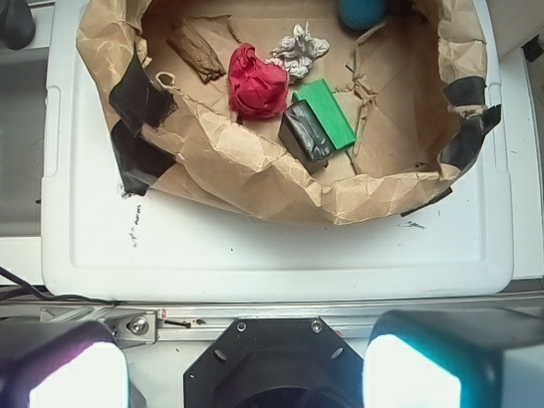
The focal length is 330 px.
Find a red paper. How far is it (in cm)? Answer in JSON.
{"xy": [257, 83], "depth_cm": 23.2}
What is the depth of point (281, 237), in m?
0.273
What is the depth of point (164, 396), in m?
0.269
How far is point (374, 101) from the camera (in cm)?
27.6
